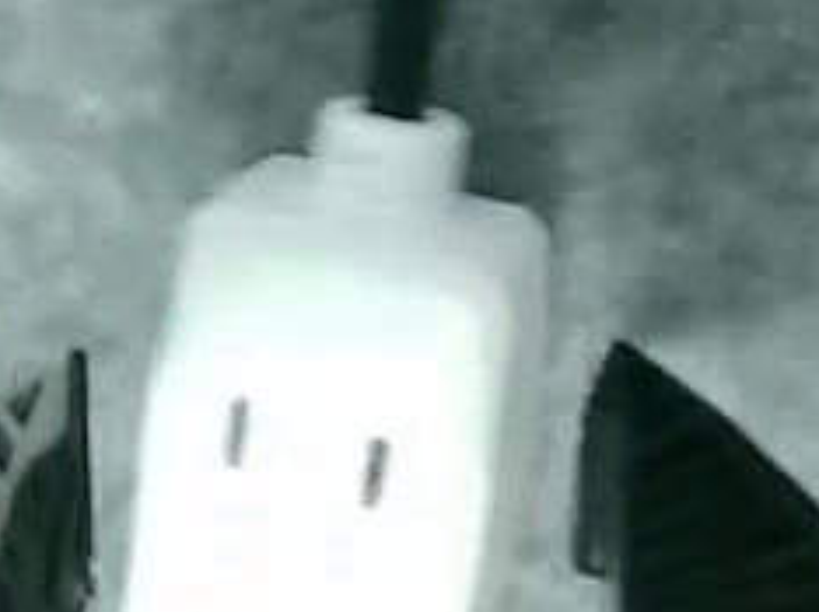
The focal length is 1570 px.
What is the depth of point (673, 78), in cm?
13.1
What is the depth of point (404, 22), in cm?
13.4
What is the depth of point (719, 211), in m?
0.13
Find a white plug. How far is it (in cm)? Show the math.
Pixel: (344, 396)
Edge pixels: (147, 396), (516, 479)
Size in the image = √((516 - 147)² + (479 - 396)²) = 378 px
True size ≈ 3.2 cm
Distance from the camera = focal length × true size / size in the image = 1570 × 3.2 / 378 = 13.3 cm
